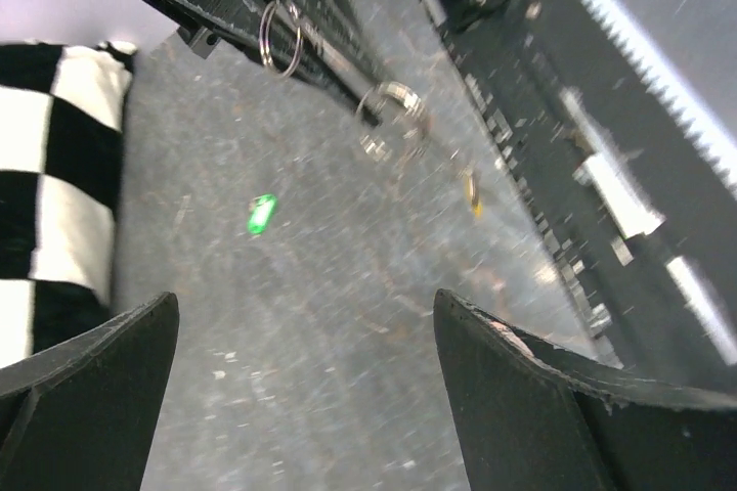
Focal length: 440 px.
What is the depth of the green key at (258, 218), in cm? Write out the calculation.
Actual size ≈ 4.8 cm
Edge pixels: (254, 233), (267, 194)
Size in pixels = √((267 - 254)² + (233 - 194)²) = 41 px
Depth = focal length · actual size / size in pixels = 440 · 4.8 / 41 = 51.5 cm
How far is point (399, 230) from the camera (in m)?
0.419
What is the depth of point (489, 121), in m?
0.402
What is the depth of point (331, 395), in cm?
40.8
